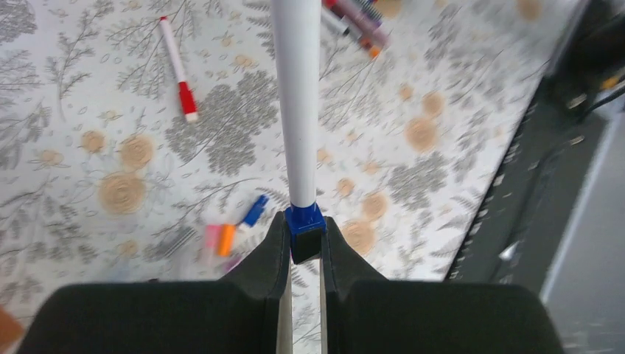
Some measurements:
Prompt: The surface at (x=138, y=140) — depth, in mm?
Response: 304mm

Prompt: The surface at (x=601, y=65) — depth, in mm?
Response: 422mm

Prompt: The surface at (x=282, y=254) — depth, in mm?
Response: 95mm

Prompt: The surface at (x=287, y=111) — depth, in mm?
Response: 75mm

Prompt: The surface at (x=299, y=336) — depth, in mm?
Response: 318mm

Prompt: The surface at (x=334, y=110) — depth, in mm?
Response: 354mm

